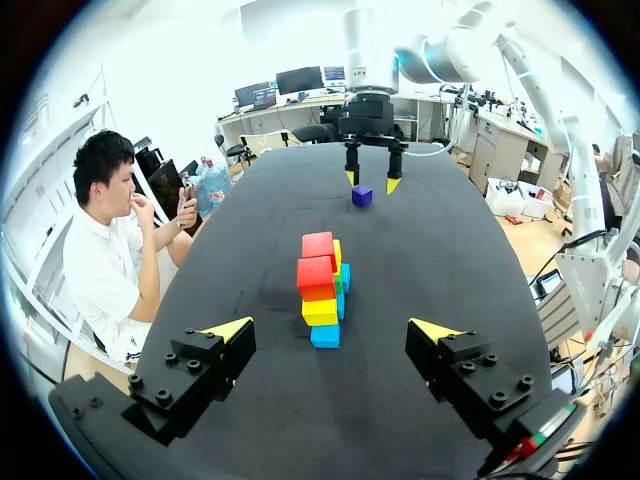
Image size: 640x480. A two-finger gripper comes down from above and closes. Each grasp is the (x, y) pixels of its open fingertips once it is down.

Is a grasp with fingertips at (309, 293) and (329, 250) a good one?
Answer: No

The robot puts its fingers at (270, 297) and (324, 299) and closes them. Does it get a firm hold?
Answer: No

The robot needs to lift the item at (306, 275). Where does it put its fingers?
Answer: [[294, 281], [348, 278]]

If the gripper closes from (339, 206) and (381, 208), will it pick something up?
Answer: No

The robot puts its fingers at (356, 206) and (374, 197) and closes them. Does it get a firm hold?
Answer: Yes

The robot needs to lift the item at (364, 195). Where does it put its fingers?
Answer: [[342, 199], [381, 203]]

